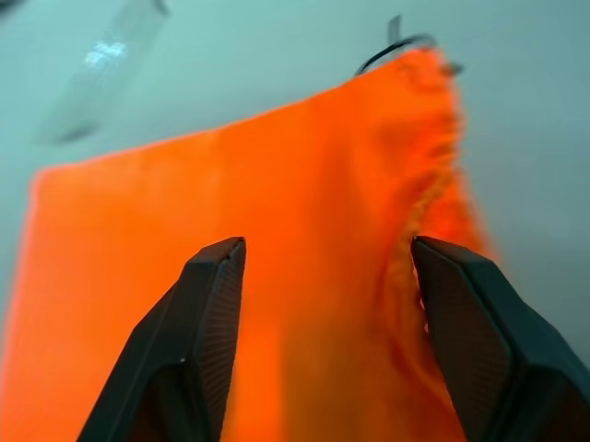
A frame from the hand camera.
> closer to camera: pixel column 100, row 90 or pixel column 191, row 291? Format: JSON
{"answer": "pixel column 191, row 291"}
> Checking: how far is pixel column 40, row 235 from pixel column 205, row 177? Give it in millimetres. No need to be exact. Format: JSON
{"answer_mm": 99}
> Depth check: which is nearer the camera, pixel column 205, row 177 or pixel column 478, row 319? Format: JSON
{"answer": "pixel column 478, row 319"}
> Does pixel column 220, row 190 appear closer to the camera than pixel column 40, row 235 in this picture? Format: JSON
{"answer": true}
> How far is pixel column 424, row 360 from me, looking through this camera? Give it in millimetres. No need to be exact. Format: JSON
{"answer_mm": 83}
> How long would a straight line from pixel column 424, row 360 to pixel column 220, row 190 be? Give it in millimetres. No need to be exact. Format: JSON
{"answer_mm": 107}
> What's the spatial distance between pixel column 478, row 319 and pixel column 191, row 291? Give it in millimetres. No need to be exact. Format: JSON
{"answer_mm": 54}
